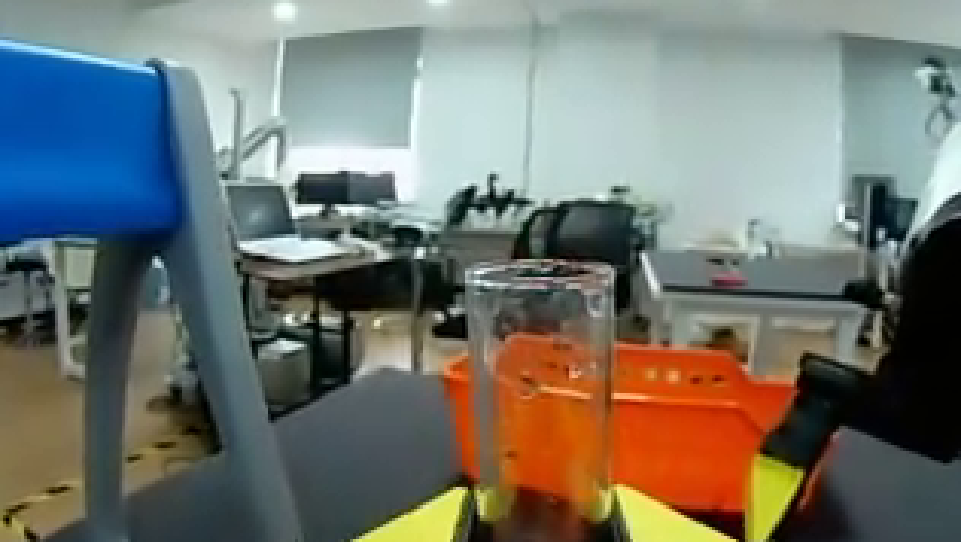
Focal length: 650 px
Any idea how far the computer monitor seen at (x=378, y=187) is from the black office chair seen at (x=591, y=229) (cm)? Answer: 276.4cm
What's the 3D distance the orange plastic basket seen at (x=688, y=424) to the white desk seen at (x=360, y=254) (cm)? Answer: 196.8cm
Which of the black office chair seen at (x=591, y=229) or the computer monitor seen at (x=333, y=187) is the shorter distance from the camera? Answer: the black office chair
